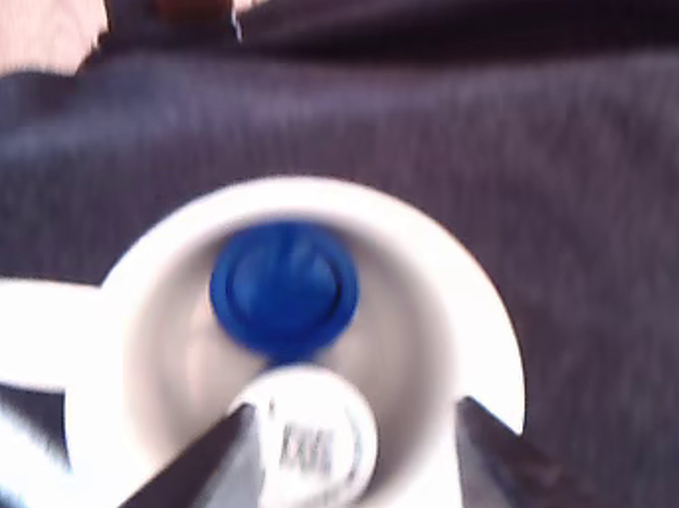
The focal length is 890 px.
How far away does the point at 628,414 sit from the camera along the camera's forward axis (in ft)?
0.82

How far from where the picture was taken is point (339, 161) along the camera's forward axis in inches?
9.39

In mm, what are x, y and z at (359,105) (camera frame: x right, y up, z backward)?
(5, 41, -244)

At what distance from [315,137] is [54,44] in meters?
0.61

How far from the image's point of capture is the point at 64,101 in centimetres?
27.6

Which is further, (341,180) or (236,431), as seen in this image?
(341,180)

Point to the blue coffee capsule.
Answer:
(282, 289)

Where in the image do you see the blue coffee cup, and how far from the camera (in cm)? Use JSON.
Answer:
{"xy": [472, 340], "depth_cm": 18.0}

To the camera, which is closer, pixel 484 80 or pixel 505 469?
pixel 505 469

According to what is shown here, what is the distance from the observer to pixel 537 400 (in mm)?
246

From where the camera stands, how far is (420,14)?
1.056 feet

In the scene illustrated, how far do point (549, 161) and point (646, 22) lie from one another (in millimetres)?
117

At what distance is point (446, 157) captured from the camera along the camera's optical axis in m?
0.24

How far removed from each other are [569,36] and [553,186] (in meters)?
0.11

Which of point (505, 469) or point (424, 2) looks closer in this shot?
point (505, 469)

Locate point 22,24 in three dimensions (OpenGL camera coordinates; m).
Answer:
(-0.277, 0.201, -0.773)

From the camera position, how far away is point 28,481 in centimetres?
23.9

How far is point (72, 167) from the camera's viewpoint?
237 mm

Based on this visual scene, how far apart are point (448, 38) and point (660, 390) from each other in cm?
14.6
